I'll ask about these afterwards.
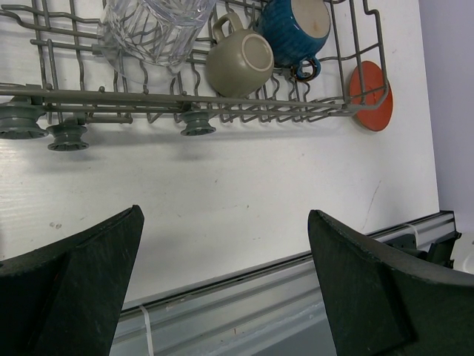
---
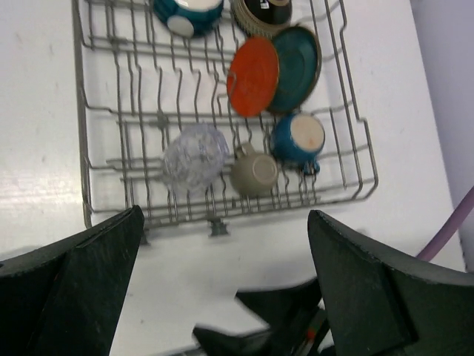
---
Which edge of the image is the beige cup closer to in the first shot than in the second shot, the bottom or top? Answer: top
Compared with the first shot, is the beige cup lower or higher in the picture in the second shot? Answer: lower
